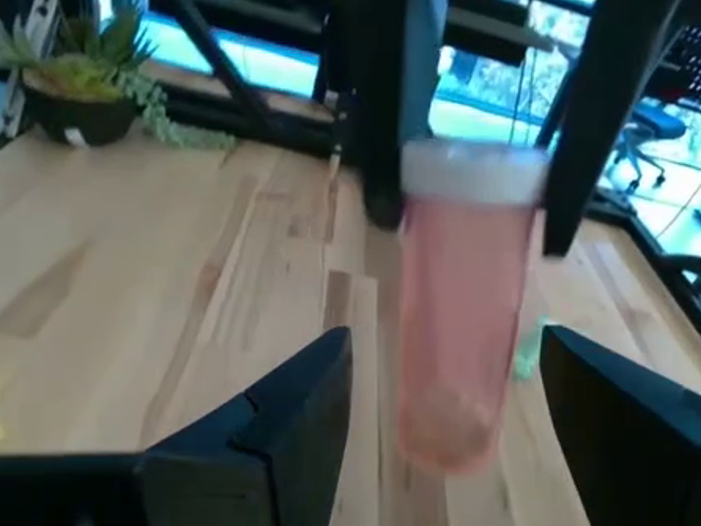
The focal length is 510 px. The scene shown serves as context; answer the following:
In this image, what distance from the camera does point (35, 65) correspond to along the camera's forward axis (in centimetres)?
50.0

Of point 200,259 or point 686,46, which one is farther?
point 686,46

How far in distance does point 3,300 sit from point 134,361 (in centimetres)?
10.1

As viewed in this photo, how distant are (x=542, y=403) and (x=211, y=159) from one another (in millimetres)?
419

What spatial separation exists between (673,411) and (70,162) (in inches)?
21.76

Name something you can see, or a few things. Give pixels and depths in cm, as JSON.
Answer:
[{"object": "pink bottle", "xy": [463, 329], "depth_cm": 9.3}]

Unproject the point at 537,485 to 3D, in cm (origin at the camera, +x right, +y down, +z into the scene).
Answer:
(12.7, 15.1, 33.3)

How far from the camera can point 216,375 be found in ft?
1.16

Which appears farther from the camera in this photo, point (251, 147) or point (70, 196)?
point (251, 147)

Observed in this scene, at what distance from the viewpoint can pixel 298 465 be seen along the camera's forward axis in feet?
0.23

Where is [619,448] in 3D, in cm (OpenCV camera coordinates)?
(4.0, 2.8, 7.2)

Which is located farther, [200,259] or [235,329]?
[200,259]

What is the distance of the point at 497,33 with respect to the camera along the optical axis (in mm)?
934

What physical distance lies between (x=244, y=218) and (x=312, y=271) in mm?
95

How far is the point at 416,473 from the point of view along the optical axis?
0.32m

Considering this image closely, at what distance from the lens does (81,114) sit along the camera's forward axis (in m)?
0.51

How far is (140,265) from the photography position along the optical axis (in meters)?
0.42

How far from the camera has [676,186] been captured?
3219mm
